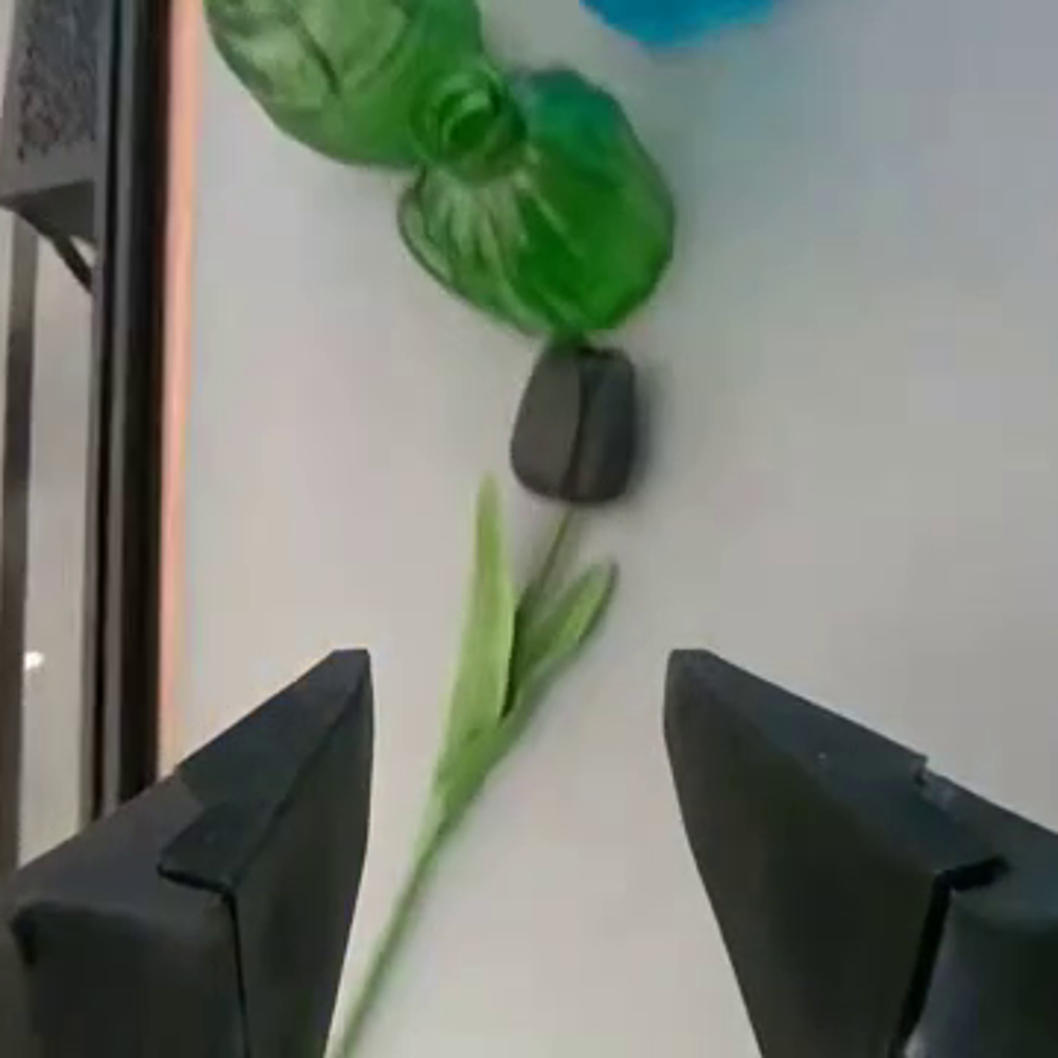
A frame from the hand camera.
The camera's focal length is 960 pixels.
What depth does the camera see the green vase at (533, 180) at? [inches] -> 9.4 in.
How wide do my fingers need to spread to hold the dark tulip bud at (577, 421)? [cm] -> 3.4 cm.
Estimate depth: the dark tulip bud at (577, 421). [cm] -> 25.7 cm.
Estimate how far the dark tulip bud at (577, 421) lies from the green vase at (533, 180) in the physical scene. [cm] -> 6.3 cm.
